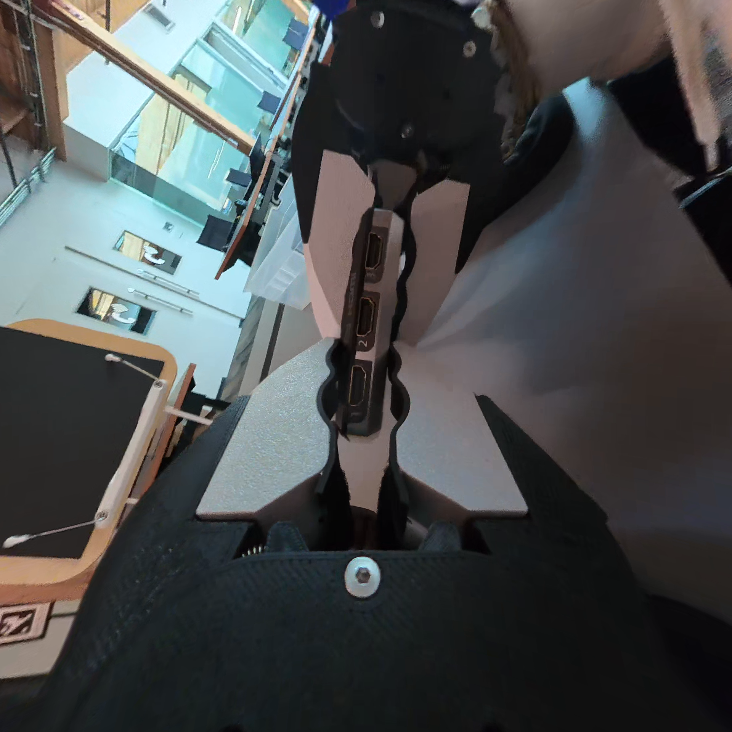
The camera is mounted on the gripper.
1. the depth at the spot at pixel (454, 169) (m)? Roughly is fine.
0.14
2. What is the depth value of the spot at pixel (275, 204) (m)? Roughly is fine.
3.91
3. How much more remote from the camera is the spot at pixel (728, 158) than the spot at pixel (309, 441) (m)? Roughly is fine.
0.05
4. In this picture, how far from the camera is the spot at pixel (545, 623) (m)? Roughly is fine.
0.04
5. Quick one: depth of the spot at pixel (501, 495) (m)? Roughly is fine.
0.07
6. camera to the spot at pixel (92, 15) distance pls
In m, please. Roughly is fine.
4.12
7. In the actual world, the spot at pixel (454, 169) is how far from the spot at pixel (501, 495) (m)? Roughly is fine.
0.14
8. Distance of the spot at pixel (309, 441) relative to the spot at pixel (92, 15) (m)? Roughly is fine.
7.22
